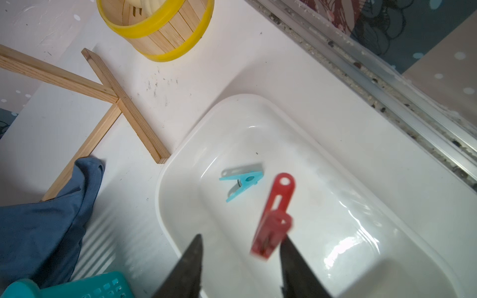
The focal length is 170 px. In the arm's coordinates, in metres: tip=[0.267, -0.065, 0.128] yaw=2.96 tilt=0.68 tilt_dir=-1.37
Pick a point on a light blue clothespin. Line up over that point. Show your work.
Light blue clothespin: at (243, 180)
Going straight down, the gripper lands at: (267, 207)
Gap right in the picture ≈ -0.028 m
Gap up in the picture ≈ 0.029 m
Picture right, in the arm's axes = (cos(yaw), sin(yaw)) = (cos(2.96), sin(2.96)) = (-0.984, 0.181)
Picture up, in the arm's axes = (-sin(yaw), cos(yaw)) = (-0.181, -0.984)
Move = gap right × picture right + gap up × picture up = -0.028 × (-0.984, 0.181) + 0.029 × (-0.181, -0.984) = (0.022, -0.034) m
Goal = tip + move = (0.267, -0.065) + (0.022, -0.034) = (0.289, -0.099) m
Distance to move = √(0.022² + (-0.034)²) = 0.040 m
Already lined up (within 0.02 m)? 0.040 ≥ 0.02, so no
